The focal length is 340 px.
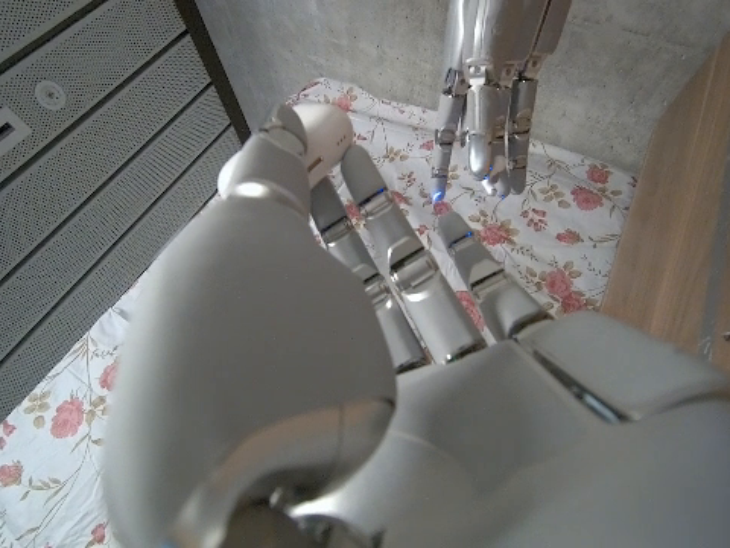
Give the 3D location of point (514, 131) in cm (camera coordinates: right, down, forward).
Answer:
(14.0, -12.2, 31.8)

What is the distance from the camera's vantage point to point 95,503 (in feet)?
1.745

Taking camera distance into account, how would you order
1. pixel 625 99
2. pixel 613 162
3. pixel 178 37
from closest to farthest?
1. pixel 625 99
2. pixel 613 162
3. pixel 178 37

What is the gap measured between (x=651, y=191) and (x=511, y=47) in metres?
0.581

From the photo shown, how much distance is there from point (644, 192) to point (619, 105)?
256mm

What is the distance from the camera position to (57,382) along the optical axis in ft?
2.061

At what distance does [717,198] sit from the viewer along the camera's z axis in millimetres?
418

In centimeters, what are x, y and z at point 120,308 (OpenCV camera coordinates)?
(-50.5, 6.6, 70.1)

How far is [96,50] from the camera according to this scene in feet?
3.617

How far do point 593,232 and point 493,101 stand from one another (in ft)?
2.012

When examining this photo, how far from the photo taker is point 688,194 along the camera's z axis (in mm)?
492

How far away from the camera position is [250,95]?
60.38 inches

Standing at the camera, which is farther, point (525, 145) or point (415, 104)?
point (415, 104)

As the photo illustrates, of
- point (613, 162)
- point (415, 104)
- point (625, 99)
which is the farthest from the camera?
point (415, 104)

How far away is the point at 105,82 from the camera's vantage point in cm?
115.0

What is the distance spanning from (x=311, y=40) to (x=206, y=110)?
65.0 centimetres

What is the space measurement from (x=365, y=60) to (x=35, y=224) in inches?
46.51

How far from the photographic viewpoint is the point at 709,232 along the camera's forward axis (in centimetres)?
40.1

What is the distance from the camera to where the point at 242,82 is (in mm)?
1502

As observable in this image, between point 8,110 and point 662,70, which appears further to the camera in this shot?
point 8,110

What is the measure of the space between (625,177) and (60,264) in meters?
1.773

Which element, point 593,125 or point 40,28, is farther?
point 40,28

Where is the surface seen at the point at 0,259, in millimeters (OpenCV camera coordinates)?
(-1156, -41, 1081)
